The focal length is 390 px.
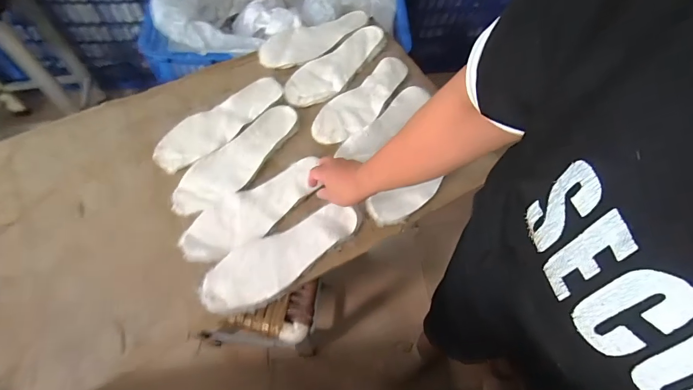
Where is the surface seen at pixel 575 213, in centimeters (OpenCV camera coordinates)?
(13.7, 1.1, 23.2)

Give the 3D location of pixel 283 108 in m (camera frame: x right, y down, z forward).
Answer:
(-0.120, -0.164, 0.741)

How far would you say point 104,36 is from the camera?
1.254 meters

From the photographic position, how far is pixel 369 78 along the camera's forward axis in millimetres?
784

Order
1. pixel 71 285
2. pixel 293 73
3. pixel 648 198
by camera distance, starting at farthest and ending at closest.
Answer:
pixel 293 73 > pixel 71 285 > pixel 648 198

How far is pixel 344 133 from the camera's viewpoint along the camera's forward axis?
736 mm

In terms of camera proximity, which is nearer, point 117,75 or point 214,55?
point 214,55

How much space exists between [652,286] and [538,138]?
106 mm

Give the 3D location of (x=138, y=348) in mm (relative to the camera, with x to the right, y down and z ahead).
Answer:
(-298, 221, 558)

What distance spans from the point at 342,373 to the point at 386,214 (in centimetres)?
68.2

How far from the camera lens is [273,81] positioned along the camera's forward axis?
76.5cm

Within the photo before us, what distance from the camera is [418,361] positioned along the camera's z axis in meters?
1.161

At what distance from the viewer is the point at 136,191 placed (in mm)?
667

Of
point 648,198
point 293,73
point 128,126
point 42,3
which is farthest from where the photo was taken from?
point 42,3

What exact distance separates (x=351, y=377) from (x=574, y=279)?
102.2 cm

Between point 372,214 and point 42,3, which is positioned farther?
point 42,3

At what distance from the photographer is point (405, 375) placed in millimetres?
1143

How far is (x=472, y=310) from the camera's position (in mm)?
617

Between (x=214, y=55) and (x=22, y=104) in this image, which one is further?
(x=22, y=104)

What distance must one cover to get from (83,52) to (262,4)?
0.783 m

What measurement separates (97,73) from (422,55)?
120.4 centimetres

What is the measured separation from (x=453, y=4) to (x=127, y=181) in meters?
1.202

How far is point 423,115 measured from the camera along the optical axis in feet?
1.438
